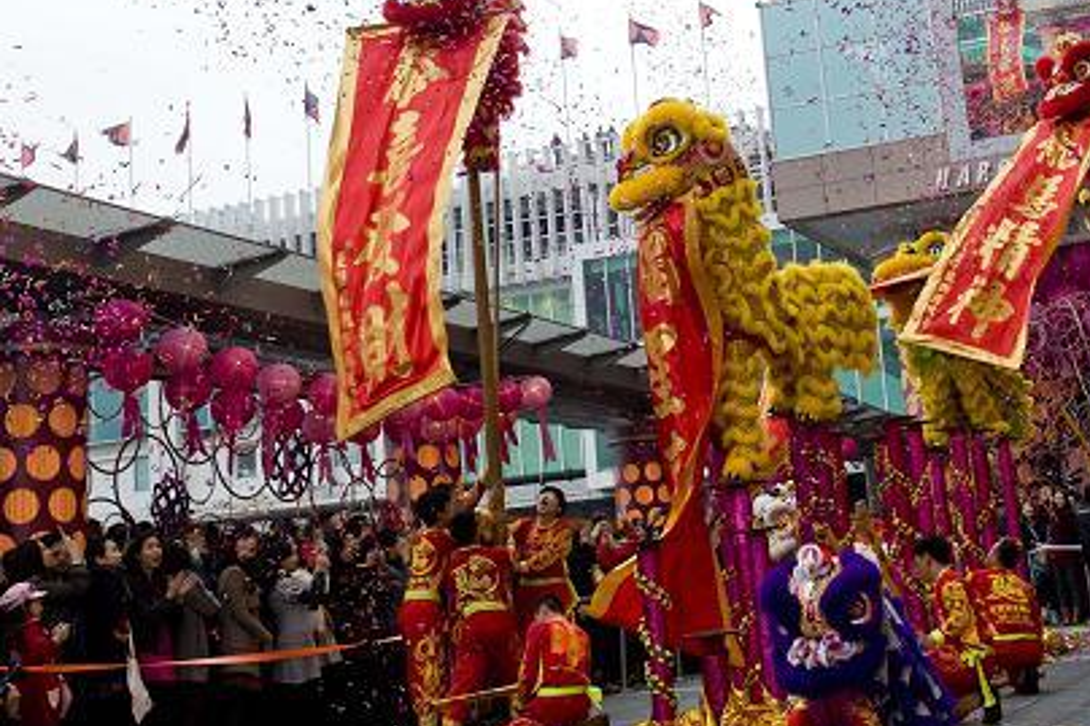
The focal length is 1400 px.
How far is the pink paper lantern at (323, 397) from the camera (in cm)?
1275.0
